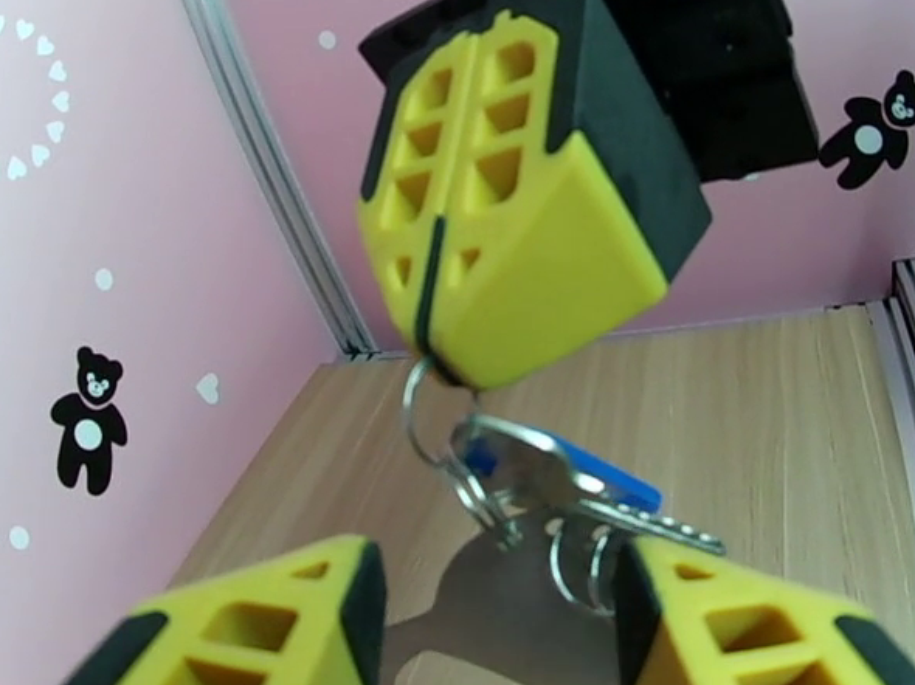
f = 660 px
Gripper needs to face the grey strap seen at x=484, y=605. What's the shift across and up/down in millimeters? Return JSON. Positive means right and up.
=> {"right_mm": -13, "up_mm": -374}
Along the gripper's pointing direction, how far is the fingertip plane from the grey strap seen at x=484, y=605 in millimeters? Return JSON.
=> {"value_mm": 215}
